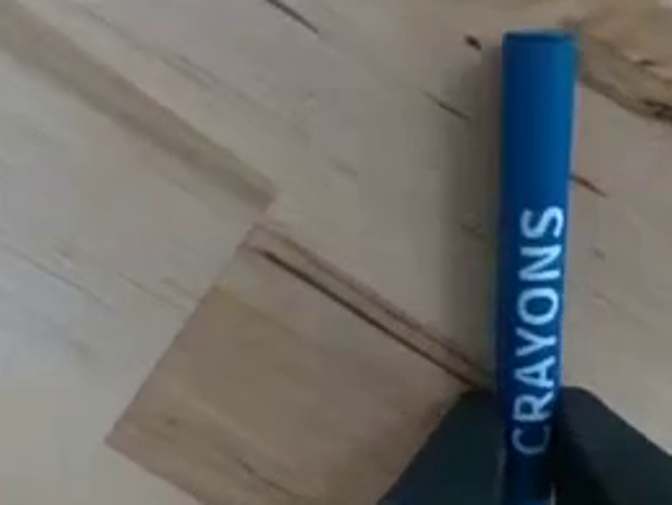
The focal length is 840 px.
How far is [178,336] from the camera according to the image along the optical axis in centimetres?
9.2

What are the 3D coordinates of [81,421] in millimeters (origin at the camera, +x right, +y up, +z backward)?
(-28, -19, -97)

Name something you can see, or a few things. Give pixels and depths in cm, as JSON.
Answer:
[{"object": "blue crayon", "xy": [536, 207], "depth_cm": 7.9}]

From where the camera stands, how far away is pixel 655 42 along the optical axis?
7.9cm

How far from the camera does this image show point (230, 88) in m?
0.084

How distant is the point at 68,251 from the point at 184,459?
27 millimetres

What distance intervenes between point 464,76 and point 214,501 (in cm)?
5.6

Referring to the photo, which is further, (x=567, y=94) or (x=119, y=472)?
(x=119, y=472)

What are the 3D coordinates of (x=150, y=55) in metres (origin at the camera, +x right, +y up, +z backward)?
(-0.017, 0.019, -0.084)

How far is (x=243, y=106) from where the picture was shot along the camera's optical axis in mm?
84

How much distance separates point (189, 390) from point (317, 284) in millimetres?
19

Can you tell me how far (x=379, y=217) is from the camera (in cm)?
8.6

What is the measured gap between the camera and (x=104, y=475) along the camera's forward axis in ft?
0.323

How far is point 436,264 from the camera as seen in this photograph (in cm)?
8.7

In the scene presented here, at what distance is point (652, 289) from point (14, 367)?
0.228ft

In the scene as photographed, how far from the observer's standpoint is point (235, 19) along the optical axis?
0.082 metres
